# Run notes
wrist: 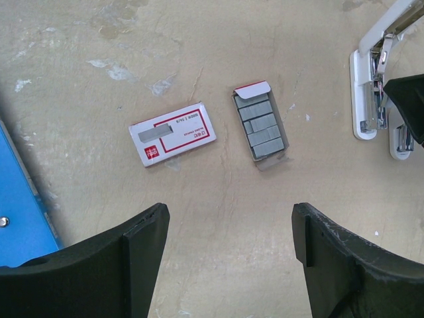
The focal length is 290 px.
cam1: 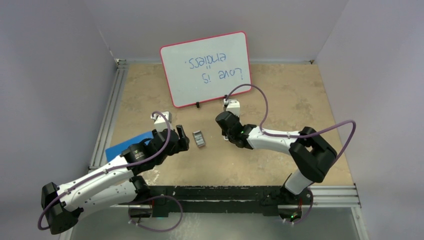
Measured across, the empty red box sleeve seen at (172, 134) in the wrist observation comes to 1.4 inches.
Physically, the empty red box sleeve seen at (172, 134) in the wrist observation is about 2.7 inches in length.
